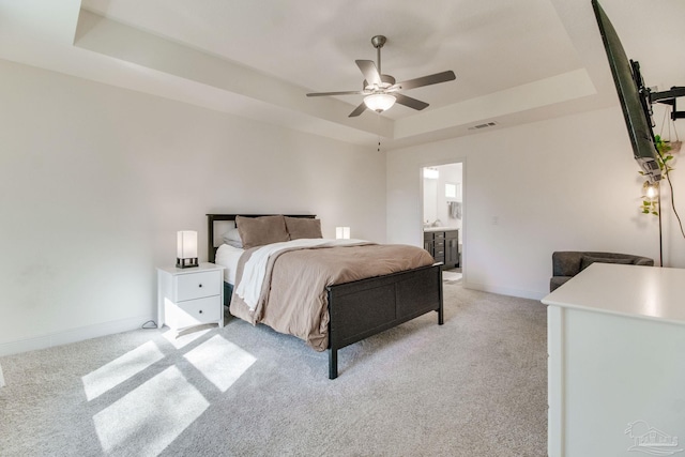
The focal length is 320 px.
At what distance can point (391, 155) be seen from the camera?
623 cm

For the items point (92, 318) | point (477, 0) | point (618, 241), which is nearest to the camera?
point (477, 0)

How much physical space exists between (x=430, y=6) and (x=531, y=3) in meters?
0.77

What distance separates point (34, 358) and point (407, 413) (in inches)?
118

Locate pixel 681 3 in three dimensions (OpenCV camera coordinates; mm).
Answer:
(2158, -1432, 2037)

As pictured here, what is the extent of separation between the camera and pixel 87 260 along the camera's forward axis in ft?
10.1

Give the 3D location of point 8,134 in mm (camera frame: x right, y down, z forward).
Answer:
(-2807, -790, 2684)

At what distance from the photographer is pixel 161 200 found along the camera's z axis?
138 inches

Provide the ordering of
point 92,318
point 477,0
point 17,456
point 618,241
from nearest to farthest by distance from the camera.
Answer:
point 17,456 < point 477,0 < point 92,318 < point 618,241

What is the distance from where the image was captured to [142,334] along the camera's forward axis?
3.16 metres

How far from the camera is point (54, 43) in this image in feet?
8.11

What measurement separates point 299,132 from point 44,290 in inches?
136

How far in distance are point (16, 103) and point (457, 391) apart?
4.19 meters

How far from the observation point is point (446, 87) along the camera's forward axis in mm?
3961

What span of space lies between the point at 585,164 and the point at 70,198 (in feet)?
18.8

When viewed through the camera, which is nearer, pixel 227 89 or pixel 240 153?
pixel 227 89

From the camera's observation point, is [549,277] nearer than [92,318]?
No

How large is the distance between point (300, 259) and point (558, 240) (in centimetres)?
357

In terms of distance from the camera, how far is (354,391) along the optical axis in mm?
2150

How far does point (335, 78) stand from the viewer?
3.71 meters

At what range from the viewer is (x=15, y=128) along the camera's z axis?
8.91ft

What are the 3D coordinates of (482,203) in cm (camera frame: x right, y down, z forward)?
(218, -38, 500)

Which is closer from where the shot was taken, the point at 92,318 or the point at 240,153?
the point at 92,318
